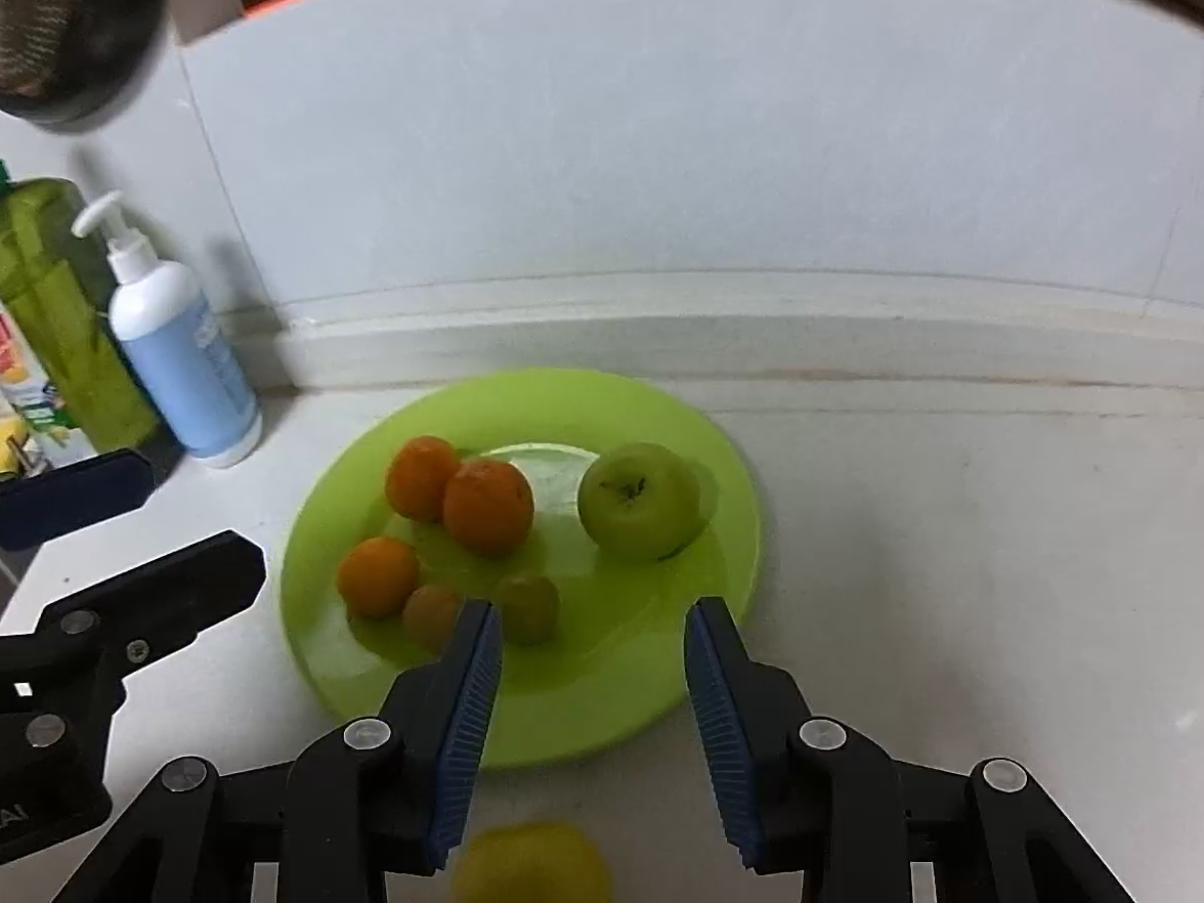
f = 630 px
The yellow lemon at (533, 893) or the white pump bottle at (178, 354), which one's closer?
The yellow lemon is closer.
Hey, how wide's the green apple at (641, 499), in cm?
roughly 5.0 cm
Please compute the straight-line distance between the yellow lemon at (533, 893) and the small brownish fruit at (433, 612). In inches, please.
4.8 in or so.
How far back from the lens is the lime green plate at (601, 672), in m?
Approximately 0.230 m.
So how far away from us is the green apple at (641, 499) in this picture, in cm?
Roughly 24.6 cm from the viewpoint.
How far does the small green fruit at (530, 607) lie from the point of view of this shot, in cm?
Looks like 24.0 cm.
